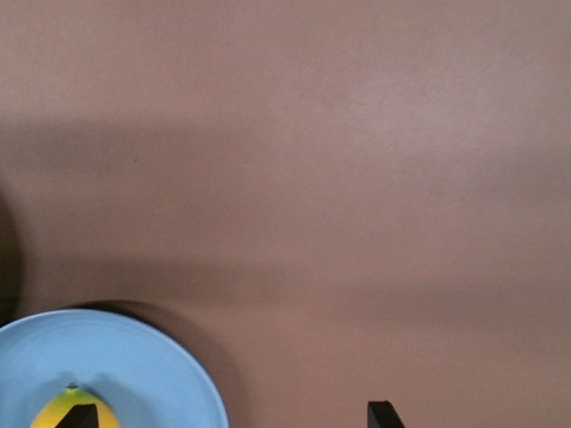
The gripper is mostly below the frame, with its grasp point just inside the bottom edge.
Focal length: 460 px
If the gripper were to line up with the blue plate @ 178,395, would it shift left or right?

left

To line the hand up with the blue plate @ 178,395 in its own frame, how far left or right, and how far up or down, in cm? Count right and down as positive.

[-5.0, 7.0]

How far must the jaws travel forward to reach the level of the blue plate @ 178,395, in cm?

15.9

